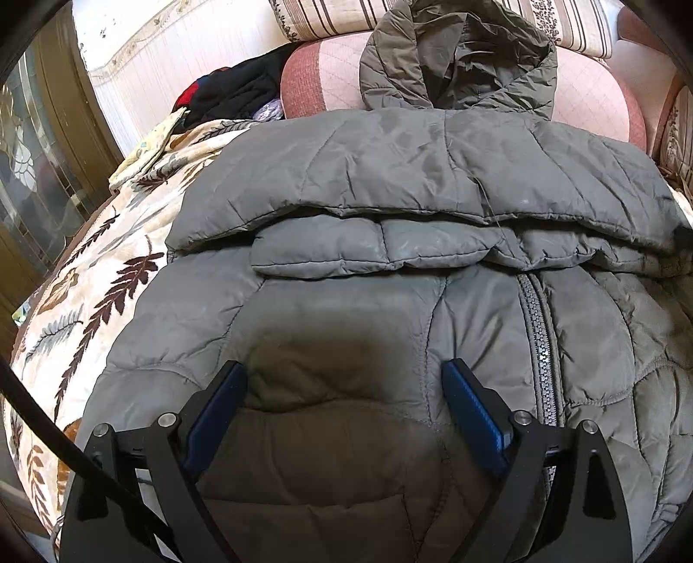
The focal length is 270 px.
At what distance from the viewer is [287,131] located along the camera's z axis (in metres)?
0.178

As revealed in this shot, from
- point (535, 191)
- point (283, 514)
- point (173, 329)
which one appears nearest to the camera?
point (283, 514)

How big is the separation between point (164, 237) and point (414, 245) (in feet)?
0.886

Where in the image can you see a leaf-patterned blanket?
[100, 276]

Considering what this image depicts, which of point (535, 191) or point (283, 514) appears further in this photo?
point (535, 191)

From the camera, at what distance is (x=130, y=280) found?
0.678 feet

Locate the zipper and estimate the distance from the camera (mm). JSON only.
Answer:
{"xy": [539, 329], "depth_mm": 94}

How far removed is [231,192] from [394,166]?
0.310ft

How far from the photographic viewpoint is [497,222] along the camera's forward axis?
0.353ft

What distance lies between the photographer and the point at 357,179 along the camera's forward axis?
0.390 feet

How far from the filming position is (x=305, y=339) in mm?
110

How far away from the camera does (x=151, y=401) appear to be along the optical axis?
3.85 inches

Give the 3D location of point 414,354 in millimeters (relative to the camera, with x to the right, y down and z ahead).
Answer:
(27, 25, 100)

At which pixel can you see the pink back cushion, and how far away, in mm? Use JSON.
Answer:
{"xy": [321, 74], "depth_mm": 351}

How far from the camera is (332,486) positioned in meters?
0.072

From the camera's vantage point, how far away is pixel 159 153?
491mm

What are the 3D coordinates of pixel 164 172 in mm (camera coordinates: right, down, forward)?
(-359, -233, 402)

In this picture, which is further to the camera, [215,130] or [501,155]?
[215,130]

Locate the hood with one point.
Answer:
(459,56)

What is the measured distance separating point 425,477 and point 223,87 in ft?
2.493

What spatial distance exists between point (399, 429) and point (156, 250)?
11.23 inches
